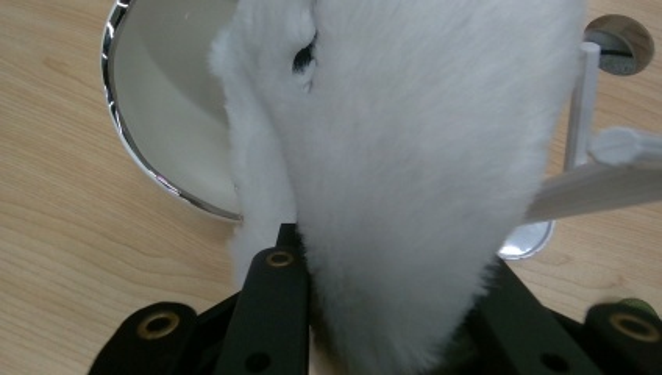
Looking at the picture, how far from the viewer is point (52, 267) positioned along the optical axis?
21.8 cm

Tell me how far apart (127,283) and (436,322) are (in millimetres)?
215

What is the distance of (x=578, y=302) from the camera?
207 millimetres

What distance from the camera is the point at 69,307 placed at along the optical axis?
213 mm

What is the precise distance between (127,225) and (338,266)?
20.1cm

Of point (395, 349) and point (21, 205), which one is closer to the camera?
point (395, 349)

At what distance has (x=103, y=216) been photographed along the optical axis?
0.737 ft

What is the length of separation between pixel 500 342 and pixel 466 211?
2.2cm

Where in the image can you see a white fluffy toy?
[406, 157]

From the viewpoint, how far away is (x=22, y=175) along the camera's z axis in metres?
0.231

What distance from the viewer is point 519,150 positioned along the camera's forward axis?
5.9cm

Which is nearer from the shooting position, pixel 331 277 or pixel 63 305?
pixel 331 277

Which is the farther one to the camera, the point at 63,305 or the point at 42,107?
the point at 42,107

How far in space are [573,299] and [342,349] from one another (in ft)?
0.657

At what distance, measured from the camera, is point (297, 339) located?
0.056m

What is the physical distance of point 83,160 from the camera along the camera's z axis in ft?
0.764

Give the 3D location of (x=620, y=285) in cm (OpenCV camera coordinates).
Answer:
(18.1, 6.0, 20.9)

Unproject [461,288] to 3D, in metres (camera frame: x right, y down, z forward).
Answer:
(0.025, 0.019, 0.065)
